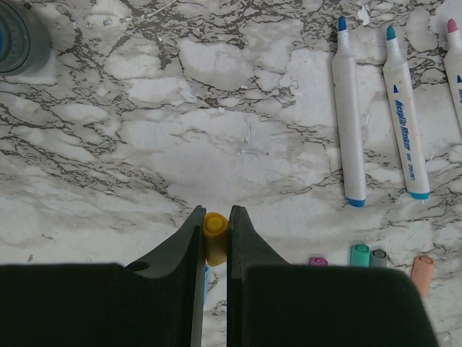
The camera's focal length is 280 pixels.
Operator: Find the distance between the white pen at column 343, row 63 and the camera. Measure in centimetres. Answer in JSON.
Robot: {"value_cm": 15.2}
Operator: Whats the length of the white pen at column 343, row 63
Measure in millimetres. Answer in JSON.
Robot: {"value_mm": 111}
